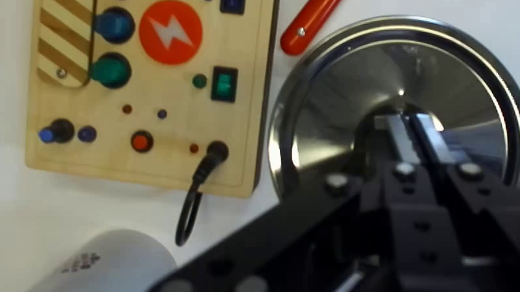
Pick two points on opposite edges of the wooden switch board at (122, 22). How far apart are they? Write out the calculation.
Physical size ≈ 15.4 cm
Edges: (34, 13), (274, 39)
Size in pixels = √((274 − 34)² + (39 − 13)²) = 241 px
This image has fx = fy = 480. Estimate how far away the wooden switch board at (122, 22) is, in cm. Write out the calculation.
Depth = focal length × physical size / size in pixels = 480 × 15.4 / 241 = 30.7 cm
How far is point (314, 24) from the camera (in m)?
0.313
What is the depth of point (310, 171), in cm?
19.5
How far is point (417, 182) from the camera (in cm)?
12.3
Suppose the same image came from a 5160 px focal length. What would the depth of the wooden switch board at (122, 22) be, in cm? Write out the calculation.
Depth = focal length × physical size / size in pixels = 5160 × 15.4 / 241 = 329.7 cm
